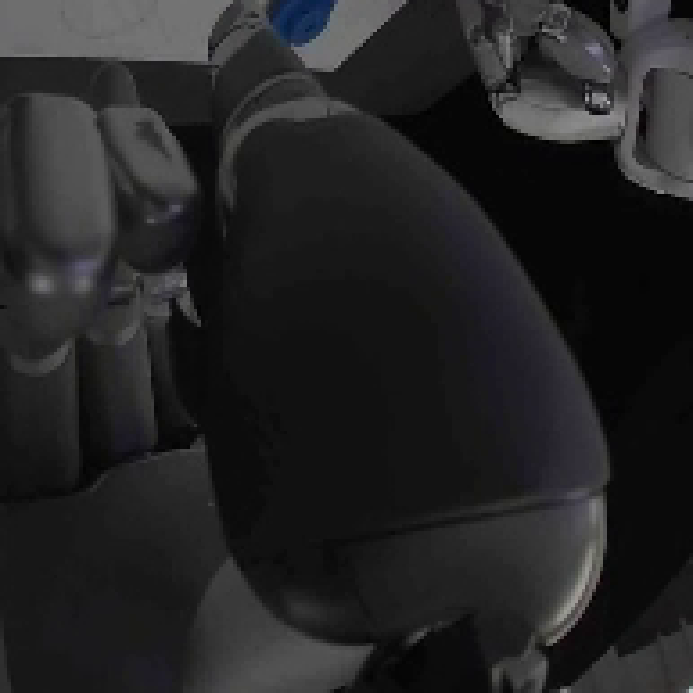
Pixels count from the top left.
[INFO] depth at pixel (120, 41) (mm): 262
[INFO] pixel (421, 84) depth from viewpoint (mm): 714
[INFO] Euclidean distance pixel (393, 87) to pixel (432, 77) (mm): 86
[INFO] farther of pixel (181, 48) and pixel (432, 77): pixel (432, 77)
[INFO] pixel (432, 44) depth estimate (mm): 568
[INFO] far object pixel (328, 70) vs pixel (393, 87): pixel (393, 87)
